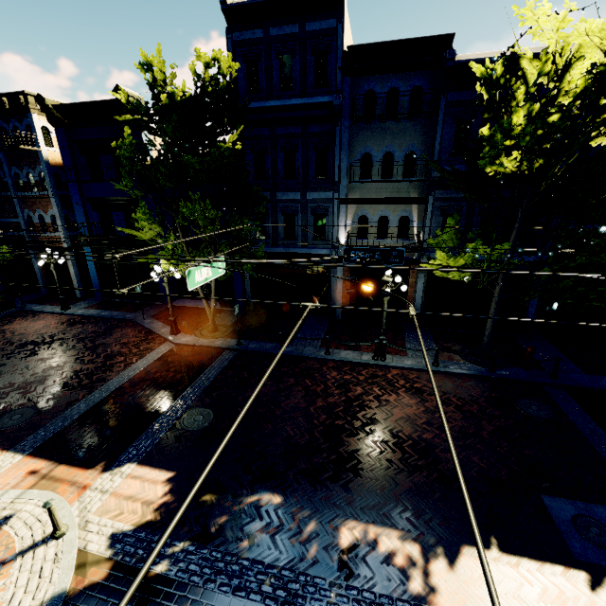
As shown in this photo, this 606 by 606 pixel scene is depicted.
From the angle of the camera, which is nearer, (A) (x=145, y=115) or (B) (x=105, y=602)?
(B) (x=105, y=602)

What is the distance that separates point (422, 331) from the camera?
14.8m

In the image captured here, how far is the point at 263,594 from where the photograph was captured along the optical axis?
522 cm

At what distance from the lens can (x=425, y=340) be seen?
45.8 feet

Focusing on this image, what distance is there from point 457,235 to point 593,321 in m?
9.01

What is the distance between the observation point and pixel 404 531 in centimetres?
618

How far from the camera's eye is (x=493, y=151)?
28.7 ft

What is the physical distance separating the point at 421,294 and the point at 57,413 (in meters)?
15.5

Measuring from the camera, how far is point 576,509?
21.5 ft

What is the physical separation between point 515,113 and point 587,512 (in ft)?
31.6

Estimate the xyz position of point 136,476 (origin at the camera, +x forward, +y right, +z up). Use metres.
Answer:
(7.46, -4.09, -4.28)

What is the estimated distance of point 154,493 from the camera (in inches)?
277

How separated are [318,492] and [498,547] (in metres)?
3.63

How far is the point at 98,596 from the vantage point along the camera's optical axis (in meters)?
5.22

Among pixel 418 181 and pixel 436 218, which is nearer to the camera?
pixel 418 181

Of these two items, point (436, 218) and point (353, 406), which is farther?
point (436, 218)

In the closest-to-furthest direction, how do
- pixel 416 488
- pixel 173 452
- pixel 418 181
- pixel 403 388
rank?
1. pixel 416 488
2. pixel 173 452
3. pixel 403 388
4. pixel 418 181

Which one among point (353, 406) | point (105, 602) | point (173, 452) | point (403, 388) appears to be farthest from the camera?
point (403, 388)

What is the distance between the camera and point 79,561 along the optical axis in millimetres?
5730

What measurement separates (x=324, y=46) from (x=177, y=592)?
1811cm

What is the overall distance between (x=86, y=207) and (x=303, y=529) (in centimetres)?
2061

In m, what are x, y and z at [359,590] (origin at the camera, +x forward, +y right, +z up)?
(5.26, 0.98, -4.99)

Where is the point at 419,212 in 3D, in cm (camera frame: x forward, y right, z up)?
(1440, 556, 430)
